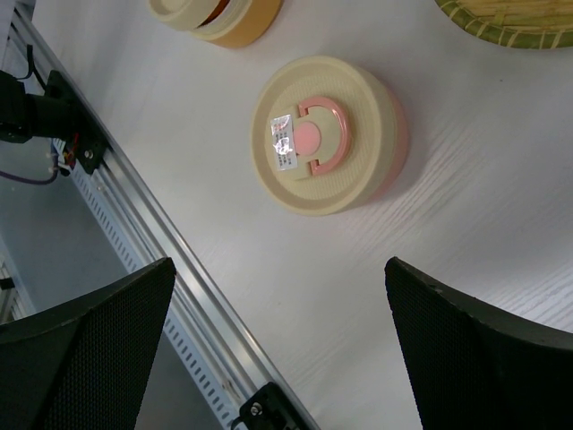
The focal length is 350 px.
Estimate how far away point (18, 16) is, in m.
0.657
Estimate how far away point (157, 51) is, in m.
0.441
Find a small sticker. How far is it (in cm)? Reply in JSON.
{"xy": [281, 125], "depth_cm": 26.8}
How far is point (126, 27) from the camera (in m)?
0.473
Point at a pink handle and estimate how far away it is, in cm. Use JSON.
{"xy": [323, 102], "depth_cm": 24.6}
